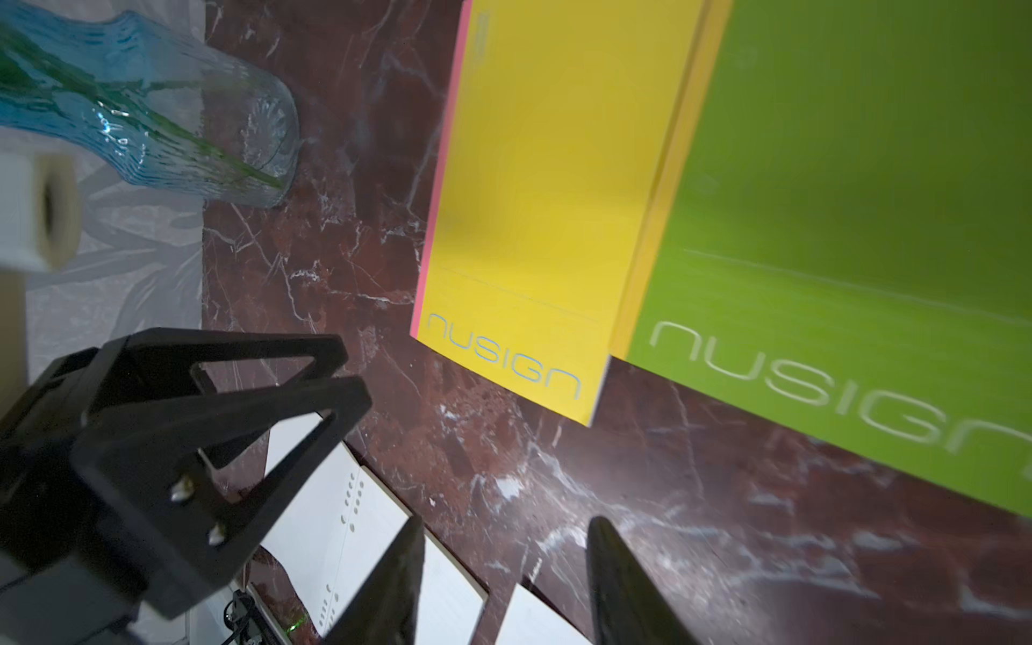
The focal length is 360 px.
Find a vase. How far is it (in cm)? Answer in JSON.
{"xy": [120, 86], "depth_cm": 26.5}
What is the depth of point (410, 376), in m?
0.29
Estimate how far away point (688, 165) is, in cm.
16.4
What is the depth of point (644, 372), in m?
0.19
